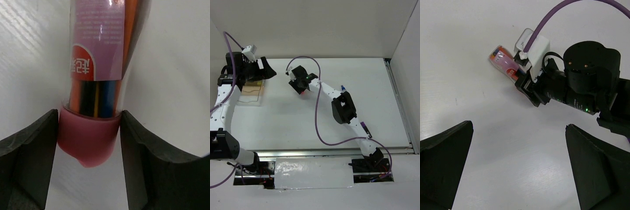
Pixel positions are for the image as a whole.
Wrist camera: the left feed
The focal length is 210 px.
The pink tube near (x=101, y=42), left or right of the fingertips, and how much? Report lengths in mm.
right: 9 mm

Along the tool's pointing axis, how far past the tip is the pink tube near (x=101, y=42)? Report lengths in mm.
about 10 mm

